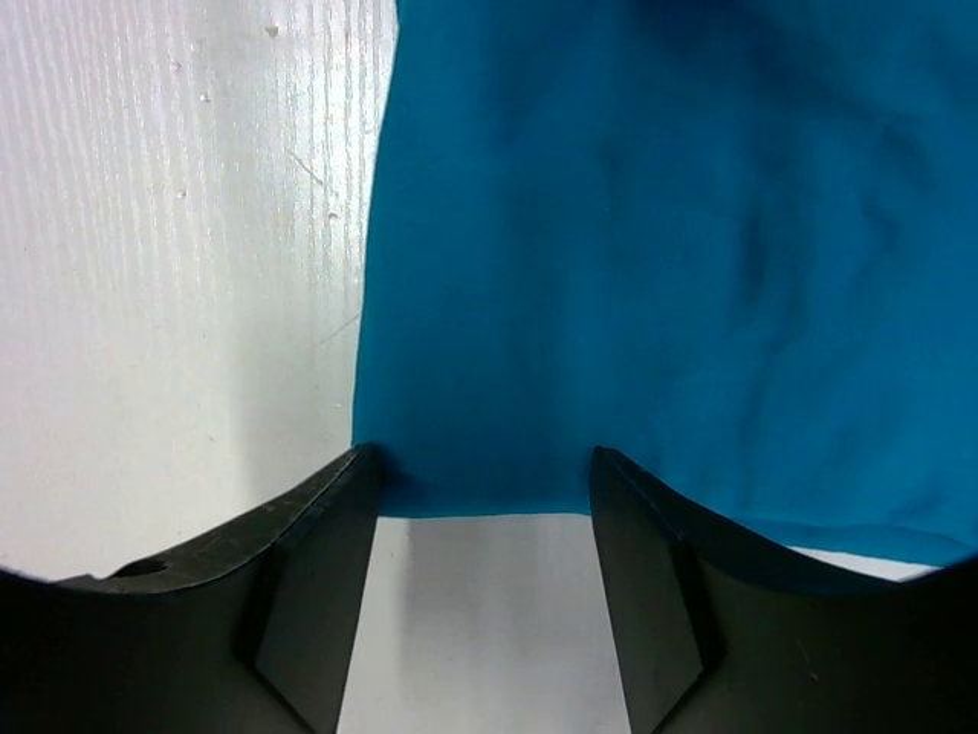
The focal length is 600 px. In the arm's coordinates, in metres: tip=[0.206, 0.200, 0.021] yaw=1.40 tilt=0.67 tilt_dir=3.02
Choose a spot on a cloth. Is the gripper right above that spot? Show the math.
Cloth: at (674, 228)
Where the gripper would land: (487, 430)
Offset right in the image ≈ 0.049 m
Offset up in the image ≈ 0.054 m
Image right, in the arm's axes = (cos(yaw), sin(yaw)) = (cos(1.40), sin(1.40)) = (0.170, 0.985)
Image up, in the arm's axes = (-sin(yaw), cos(yaw)) = (-0.985, 0.170)
Move = offset right × image right + offset up × image up = 0.049 × (0.170, 0.985) + 0.054 × (-0.985, 0.170) = (-0.045, 0.057) m
Goal = tip + move = (0.206, 0.200) + (-0.045, 0.057) = (0.161, 0.257) m
Distance to move = √((-0.045)² + 0.057²) = 0.073 m
Lined up (within 0.02 m)? 0.073 ≥ 0.02, so no
